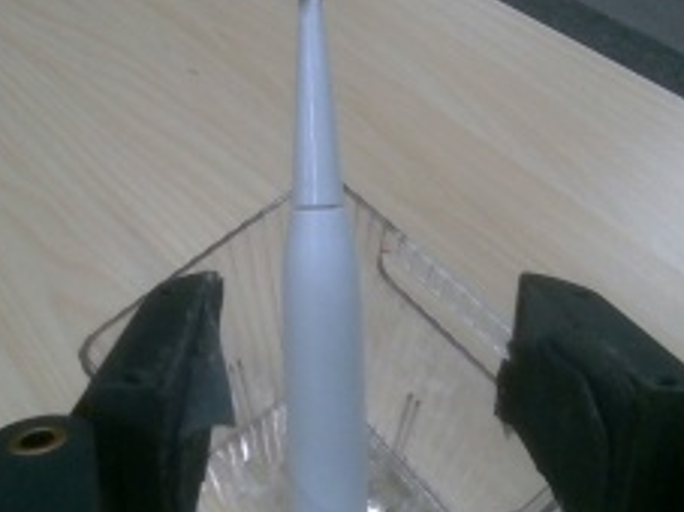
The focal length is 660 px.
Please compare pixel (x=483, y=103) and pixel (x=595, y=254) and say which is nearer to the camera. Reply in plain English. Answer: In this photo, of pixel (x=483, y=103) and pixel (x=595, y=254), the one closer to the camera is pixel (x=595, y=254).
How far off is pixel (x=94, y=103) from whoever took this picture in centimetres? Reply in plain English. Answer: The distance between the lens and pixel (x=94, y=103) is 39.2 cm.
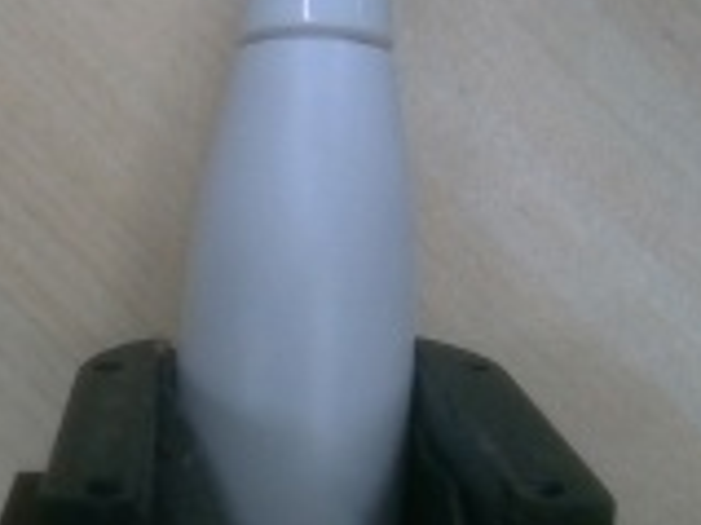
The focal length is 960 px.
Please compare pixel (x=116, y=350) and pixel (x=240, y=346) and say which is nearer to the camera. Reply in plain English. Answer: In this photo, of pixel (x=116, y=350) and pixel (x=240, y=346), the one closer to the camera is pixel (x=240, y=346).
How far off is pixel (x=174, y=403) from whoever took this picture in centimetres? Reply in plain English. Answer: The distance between the lens and pixel (x=174, y=403) is 9.1 cm.
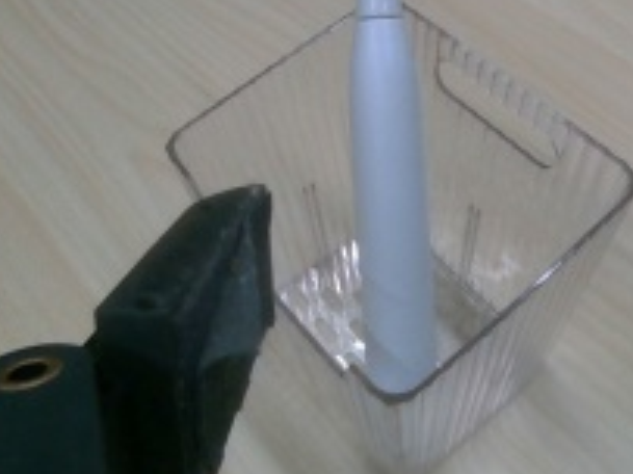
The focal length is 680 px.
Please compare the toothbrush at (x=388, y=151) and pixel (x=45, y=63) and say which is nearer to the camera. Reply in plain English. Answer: In this photo, of the toothbrush at (x=388, y=151) and pixel (x=45, y=63), the one closer to the camera is the toothbrush at (x=388, y=151).
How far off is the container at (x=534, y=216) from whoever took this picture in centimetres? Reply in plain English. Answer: The distance between the lens and the container at (x=534, y=216) is 22.0 cm.
